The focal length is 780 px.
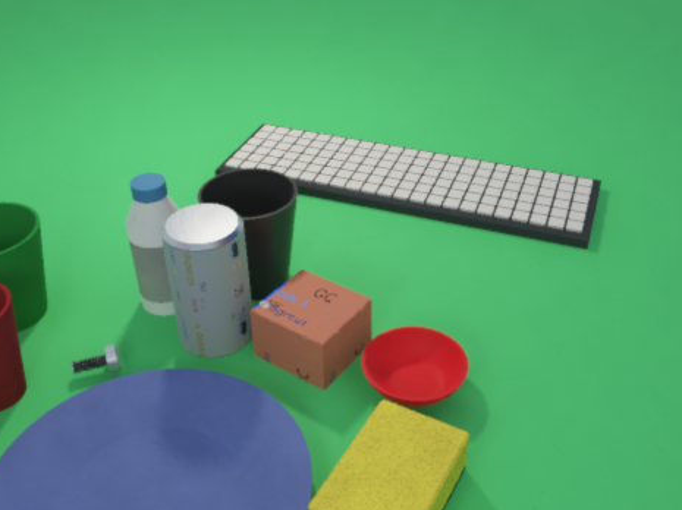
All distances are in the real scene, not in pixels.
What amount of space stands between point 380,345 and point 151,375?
18.9cm

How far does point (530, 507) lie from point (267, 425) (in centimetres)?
20.2

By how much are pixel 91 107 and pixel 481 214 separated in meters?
0.59

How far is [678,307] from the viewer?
2.381 ft

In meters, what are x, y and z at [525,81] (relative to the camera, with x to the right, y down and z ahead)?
(0.278, -0.261, 1.155)

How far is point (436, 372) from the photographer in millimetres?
655

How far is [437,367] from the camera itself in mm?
657

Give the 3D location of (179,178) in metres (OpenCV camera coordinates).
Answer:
(-0.192, -0.092, 0.932)

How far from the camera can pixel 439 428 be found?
559 mm

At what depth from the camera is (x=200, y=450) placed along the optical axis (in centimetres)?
59.2

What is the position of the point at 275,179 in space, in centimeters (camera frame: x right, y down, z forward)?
(-6.3, -7.2, 74.2)

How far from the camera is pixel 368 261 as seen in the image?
79.1 cm

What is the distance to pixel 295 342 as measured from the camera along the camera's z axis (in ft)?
2.08

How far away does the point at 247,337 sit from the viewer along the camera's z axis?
2.241ft

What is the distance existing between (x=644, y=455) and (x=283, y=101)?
709mm

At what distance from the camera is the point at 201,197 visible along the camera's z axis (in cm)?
70.9

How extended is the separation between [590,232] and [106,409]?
505 mm
